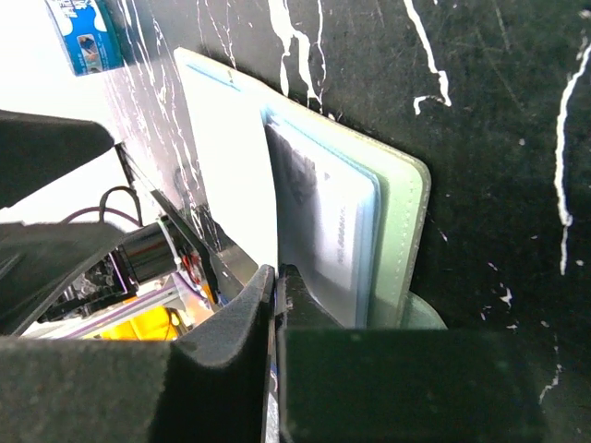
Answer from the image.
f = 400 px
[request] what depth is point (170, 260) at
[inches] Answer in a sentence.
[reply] In this image, the depth of point (170, 260) is roughly 17.5 in.
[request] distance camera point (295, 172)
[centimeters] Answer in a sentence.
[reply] The depth of point (295, 172) is 13.8 cm.
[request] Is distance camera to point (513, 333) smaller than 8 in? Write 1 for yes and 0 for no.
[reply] 1
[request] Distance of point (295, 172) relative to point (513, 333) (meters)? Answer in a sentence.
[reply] From point (513, 333) to point (295, 172) it is 0.081 m.
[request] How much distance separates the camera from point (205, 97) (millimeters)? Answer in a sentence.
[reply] The z-distance from the camera to point (205, 97) is 183 mm.
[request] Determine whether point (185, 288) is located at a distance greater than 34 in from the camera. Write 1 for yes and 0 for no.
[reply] 0
